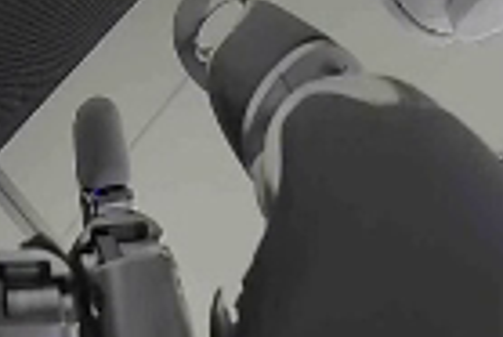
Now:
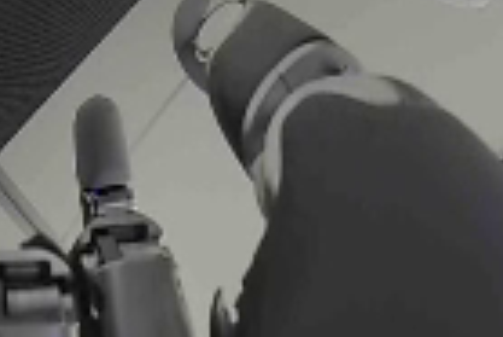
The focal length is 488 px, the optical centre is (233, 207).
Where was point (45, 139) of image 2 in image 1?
[44, 139]
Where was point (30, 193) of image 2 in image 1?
[30, 193]
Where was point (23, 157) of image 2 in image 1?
[22, 157]
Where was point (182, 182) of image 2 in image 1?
[184, 181]
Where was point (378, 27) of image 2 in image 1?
[377, 26]
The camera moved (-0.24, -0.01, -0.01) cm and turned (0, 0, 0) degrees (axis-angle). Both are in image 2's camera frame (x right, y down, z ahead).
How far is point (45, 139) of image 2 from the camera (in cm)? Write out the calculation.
In image 1: (44, 139)
Lens distortion: too large to triangulate
Depth by eye: about 118.0 cm
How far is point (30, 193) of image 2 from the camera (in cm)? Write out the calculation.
In image 1: (30, 193)
Lens distortion: too large to triangulate
Depth by eye: about 120.0 cm
